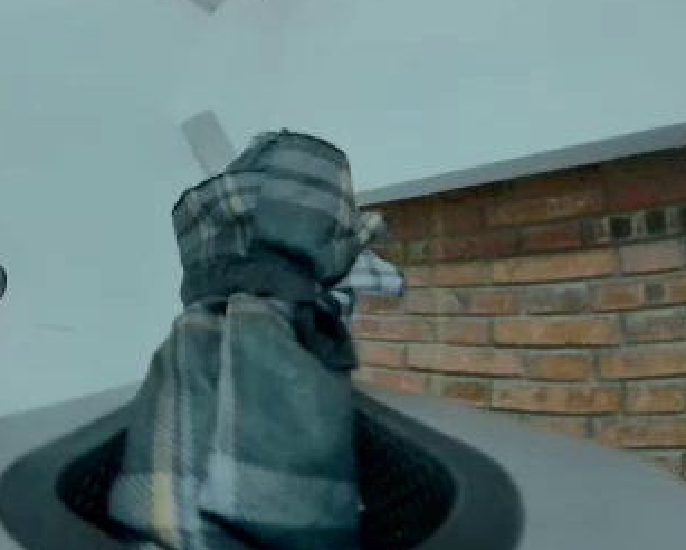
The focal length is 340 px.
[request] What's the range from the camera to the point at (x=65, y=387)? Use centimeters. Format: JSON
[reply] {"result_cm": 54}
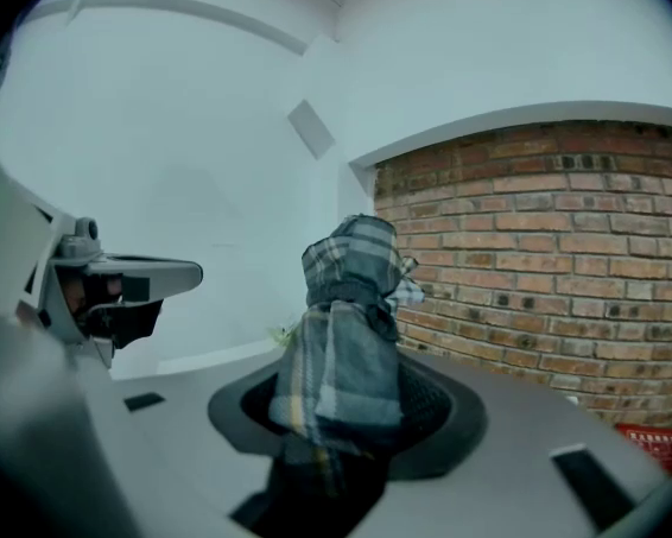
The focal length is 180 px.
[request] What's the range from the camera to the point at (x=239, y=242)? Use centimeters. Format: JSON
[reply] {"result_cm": 58}
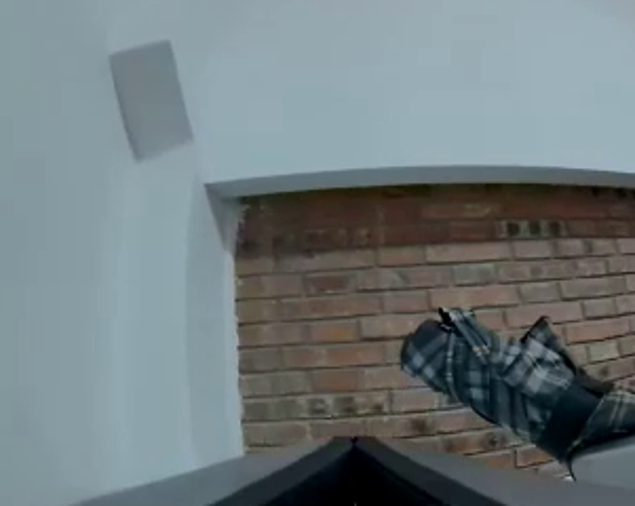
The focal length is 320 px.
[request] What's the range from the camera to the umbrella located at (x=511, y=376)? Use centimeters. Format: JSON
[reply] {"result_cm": 16}
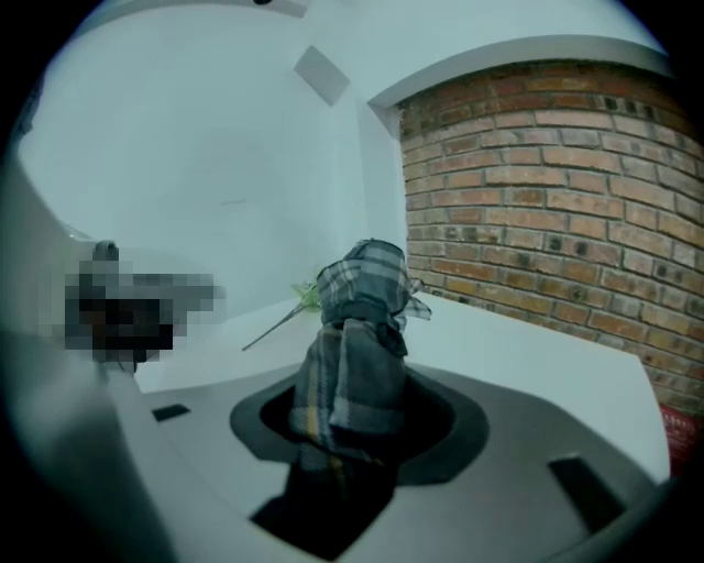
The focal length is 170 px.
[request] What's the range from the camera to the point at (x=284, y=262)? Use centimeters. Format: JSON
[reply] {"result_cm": 53}
